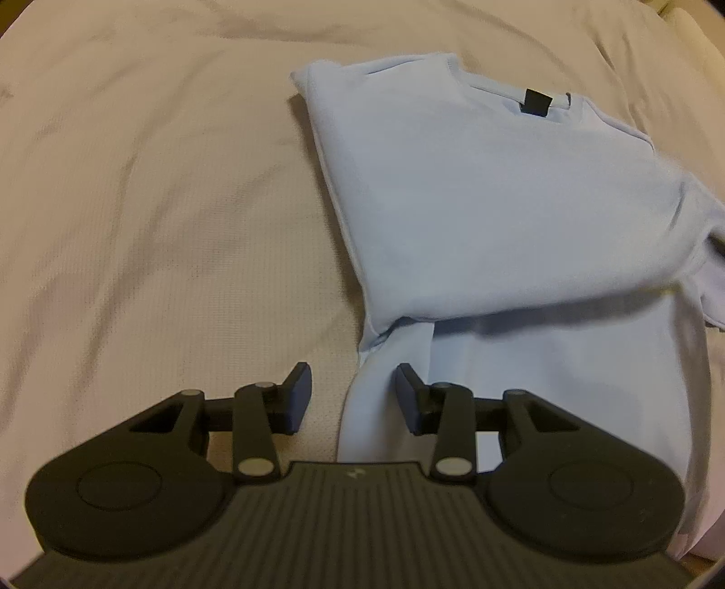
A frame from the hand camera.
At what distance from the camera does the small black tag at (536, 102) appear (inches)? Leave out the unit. 10
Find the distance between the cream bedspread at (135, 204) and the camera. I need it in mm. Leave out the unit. 181
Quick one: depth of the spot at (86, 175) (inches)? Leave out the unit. 7
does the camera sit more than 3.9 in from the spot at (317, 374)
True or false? True.
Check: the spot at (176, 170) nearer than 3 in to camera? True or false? False.
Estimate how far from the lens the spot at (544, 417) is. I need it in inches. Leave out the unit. 3
